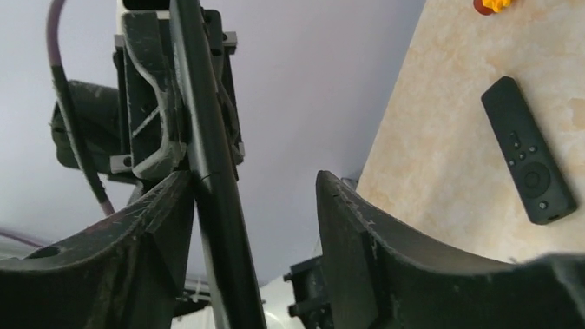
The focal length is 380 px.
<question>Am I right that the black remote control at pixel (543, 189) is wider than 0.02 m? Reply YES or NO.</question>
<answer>YES.</answer>
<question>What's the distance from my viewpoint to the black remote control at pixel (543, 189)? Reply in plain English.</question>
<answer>Seen from the camera, the black remote control at pixel (543, 189) lies at a depth of 31.6 cm.</answer>
